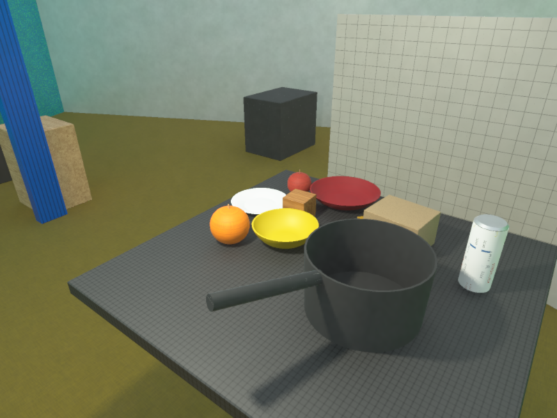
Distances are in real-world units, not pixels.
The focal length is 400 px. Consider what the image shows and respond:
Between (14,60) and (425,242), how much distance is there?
202.7 cm

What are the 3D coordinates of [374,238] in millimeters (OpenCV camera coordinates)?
(172, 53, 710)

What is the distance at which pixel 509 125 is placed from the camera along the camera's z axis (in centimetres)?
104.7

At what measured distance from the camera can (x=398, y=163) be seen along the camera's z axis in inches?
50.28

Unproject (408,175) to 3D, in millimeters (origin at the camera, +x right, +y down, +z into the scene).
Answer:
(417, -106, 1273)

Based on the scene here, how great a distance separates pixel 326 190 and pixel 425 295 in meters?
0.520

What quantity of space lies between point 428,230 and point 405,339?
272 mm

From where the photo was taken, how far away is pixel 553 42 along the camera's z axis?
3.047 ft

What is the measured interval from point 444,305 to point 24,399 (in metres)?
1.255

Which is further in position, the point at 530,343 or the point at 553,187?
the point at 553,187

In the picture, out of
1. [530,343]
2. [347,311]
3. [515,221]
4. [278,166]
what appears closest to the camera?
[347,311]

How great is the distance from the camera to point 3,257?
1.874 meters

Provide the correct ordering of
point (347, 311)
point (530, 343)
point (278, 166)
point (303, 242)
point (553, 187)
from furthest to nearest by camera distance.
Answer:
point (278, 166)
point (553, 187)
point (303, 242)
point (530, 343)
point (347, 311)

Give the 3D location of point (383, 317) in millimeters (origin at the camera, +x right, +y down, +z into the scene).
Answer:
(145, 149, 547)

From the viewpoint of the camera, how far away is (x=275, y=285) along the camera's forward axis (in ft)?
1.700

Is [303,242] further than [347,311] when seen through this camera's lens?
Yes

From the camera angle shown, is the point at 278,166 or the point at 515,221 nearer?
the point at 515,221

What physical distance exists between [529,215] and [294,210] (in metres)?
0.692

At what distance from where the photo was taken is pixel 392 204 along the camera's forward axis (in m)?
0.834

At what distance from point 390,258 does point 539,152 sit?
0.621 meters

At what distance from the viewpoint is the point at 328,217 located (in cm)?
94.1

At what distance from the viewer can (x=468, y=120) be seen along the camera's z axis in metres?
1.102

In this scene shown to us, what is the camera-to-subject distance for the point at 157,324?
2.074 feet
